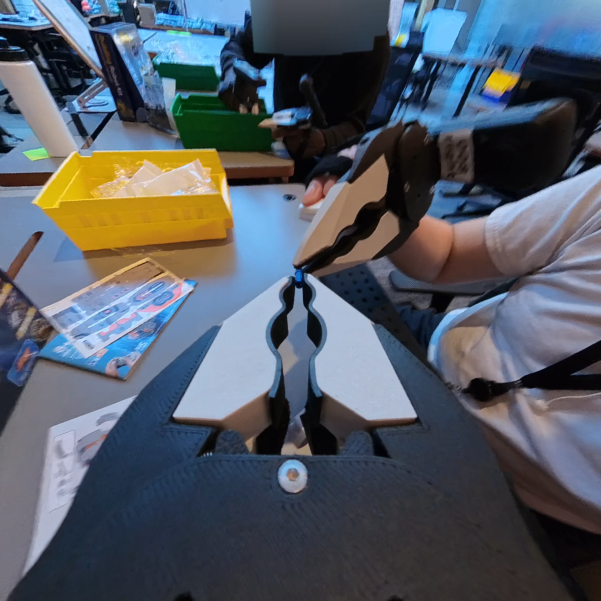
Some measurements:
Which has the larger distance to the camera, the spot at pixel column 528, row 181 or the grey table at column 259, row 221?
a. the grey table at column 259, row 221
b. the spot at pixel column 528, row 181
a. the grey table at column 259, row 221
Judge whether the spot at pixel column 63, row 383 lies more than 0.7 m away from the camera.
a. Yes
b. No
b. No
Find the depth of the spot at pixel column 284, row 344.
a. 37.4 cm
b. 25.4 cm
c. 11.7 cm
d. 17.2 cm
a. 37.4 cm
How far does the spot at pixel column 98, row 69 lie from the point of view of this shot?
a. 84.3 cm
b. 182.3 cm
a. 84.3 cm
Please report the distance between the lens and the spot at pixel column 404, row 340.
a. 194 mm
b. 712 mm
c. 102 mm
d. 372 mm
d. 372 mm
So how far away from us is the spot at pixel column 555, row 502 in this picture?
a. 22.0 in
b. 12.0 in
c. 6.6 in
b. 12.0 in
